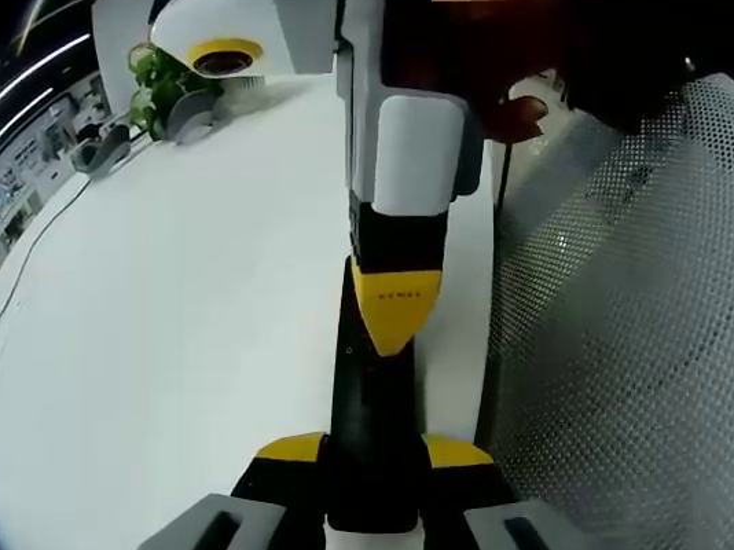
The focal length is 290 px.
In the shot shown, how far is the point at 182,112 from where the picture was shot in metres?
0.36

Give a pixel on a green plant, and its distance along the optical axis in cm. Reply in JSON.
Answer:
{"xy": [167, 85], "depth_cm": 36.2}

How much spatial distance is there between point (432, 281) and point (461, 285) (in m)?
0.10

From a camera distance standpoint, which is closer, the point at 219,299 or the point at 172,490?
the point at 172,490

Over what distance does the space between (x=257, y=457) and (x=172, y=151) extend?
50.7cm

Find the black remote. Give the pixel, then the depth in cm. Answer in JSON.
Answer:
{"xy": [369, 411], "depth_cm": 10.8}

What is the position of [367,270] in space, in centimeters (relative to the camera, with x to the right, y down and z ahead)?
(0.0, -0.1, 8.2)

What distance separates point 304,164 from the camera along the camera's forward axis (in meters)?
0.29

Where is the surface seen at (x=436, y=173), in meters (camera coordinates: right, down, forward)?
(0.016, -0.023, 0.063)

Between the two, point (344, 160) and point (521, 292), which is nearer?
point (521, 292)

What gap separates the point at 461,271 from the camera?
0.596 feet

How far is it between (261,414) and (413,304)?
0.319 ft

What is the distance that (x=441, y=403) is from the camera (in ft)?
0.42

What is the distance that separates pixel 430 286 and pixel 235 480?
127 mm

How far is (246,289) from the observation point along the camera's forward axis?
17.9 cm

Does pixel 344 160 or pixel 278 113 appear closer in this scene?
pixel 344 160

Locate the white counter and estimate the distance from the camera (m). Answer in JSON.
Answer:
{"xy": [169, 349], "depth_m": 0.151}

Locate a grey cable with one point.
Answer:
(7, 303)

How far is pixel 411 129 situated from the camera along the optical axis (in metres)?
0.06

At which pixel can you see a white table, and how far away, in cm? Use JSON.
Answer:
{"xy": [169, 322], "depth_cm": 16.4}

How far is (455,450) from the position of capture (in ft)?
0.27

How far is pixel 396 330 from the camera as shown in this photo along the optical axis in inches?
3.88
